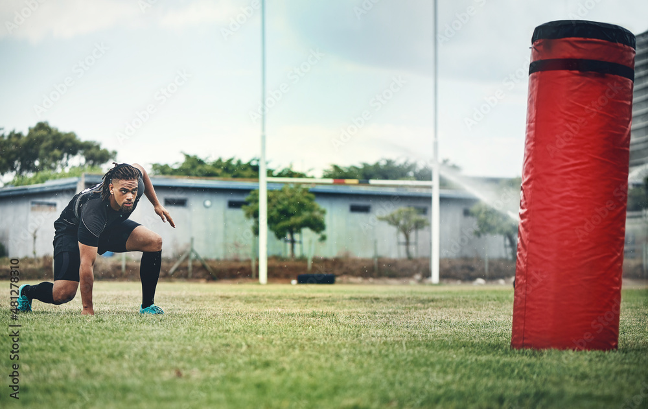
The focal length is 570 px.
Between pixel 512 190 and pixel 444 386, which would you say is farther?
pixel 512 190

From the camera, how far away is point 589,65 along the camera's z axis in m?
4.50

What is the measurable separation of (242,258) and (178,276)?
4144 millimetres

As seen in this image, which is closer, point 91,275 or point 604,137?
point 604,137

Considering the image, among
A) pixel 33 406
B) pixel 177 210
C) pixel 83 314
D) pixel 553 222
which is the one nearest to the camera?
pixel 33 406

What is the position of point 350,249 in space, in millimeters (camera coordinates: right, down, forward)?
(1150, 1939, 24297)

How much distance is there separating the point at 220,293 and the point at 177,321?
5.57 metres

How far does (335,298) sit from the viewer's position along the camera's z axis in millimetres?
10570

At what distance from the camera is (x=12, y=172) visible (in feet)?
91.4

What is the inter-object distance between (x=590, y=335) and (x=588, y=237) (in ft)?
2.51

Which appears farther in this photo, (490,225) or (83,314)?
(490,225)

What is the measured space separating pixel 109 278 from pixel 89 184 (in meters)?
3.40

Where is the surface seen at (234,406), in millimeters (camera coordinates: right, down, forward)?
(-434, 982, 2770)

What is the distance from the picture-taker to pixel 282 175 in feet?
99.2

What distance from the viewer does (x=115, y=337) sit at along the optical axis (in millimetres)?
4730

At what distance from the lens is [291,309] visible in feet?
25.9

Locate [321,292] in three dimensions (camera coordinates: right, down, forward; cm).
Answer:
(-5, 197, 1273)

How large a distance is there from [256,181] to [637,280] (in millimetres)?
15836

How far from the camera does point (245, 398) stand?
9.44ft

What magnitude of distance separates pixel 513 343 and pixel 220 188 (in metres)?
19.9

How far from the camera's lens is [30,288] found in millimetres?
6578

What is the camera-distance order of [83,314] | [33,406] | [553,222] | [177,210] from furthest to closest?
[177,210]
[83,314]
[553,222]
[33,406]

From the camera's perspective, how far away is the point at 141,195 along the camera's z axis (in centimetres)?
697
